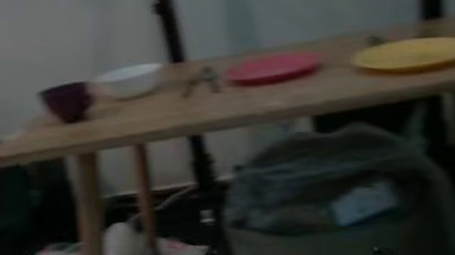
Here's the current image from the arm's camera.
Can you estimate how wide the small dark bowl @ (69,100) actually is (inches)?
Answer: 3.2 inches
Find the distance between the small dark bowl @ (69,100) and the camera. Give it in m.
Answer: 0.878 metres
